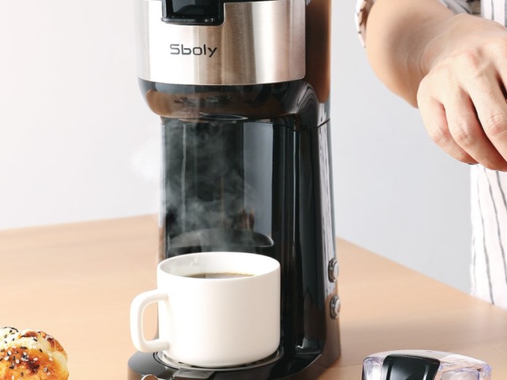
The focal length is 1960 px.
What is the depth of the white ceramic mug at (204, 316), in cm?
131.7
